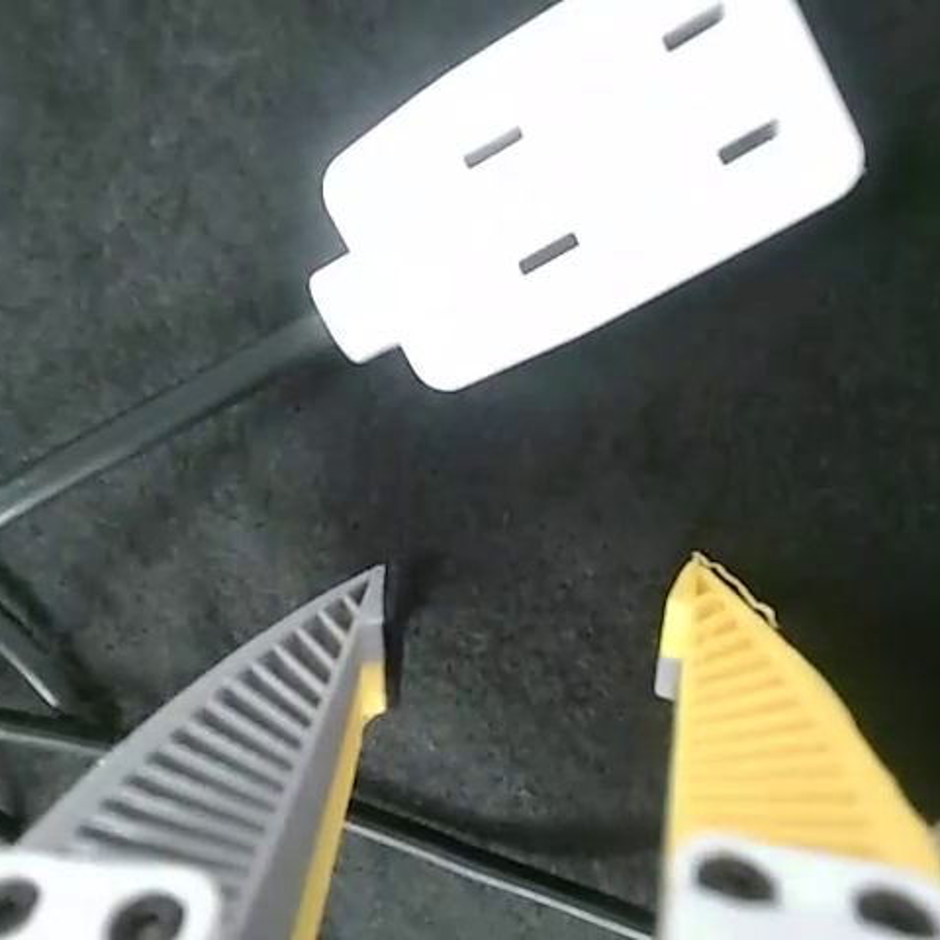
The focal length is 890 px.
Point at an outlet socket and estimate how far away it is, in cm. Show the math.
Location: (584, 187)
Endpoints: (316, 303), (813, 42)
Size in pixels = sqrt((813 - 316)**2 + (303 - 42)**2) = 561 px
Physical size ~ 5.7 cm
Depth = focal length * physical size / size in pixels = 890 * 5.7 / 561 = 9.0 cm
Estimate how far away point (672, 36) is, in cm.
8.9
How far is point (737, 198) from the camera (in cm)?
9.1
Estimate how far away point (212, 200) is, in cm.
11.9
